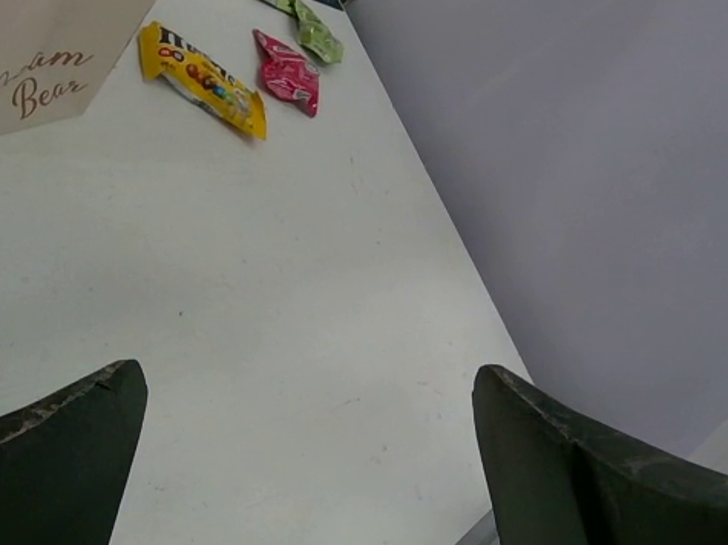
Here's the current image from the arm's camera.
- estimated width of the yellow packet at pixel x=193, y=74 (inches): 1.6
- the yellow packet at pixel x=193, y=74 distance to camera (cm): 52.8
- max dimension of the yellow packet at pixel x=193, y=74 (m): 0.131
